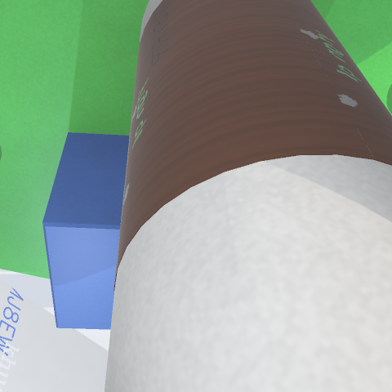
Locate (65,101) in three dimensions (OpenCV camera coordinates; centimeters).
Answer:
(-3.6, -2.6, 13.6)

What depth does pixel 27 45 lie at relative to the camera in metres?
0.125

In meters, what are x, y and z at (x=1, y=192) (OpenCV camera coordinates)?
(-0.062, -0.001, 0.155)

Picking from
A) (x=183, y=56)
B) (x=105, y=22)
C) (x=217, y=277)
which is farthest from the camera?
(x=105, y=22)

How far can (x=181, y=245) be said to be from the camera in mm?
46

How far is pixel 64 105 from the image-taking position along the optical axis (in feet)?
0.449

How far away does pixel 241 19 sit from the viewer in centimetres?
7.9

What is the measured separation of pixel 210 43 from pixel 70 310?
0.086m

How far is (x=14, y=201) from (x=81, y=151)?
3.9 cm

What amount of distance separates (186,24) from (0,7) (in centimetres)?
6.0

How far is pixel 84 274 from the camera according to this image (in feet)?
0.401

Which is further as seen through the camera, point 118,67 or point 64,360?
point 64,360

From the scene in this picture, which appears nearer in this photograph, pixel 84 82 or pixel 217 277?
pixel 217 277

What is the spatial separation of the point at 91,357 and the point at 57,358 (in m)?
0.066

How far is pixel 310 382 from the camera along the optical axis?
0.034 m

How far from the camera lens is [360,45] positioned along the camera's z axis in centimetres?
13.0

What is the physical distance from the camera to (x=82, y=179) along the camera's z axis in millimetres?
125
